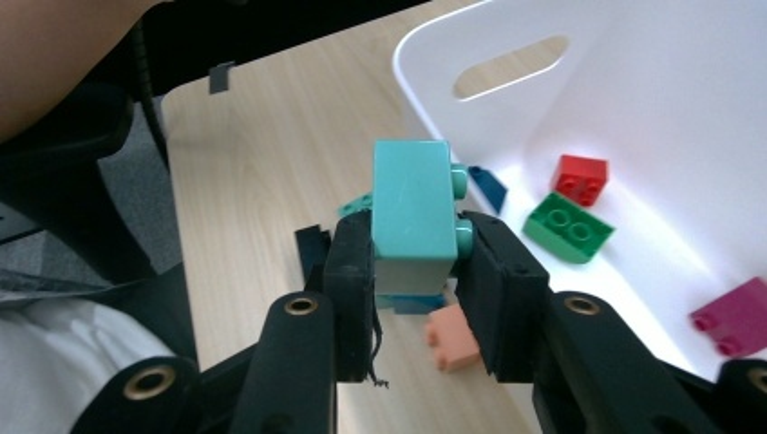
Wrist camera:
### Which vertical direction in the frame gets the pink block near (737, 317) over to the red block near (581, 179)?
up

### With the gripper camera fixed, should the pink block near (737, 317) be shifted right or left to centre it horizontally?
left

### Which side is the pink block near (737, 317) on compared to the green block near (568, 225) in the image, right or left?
right

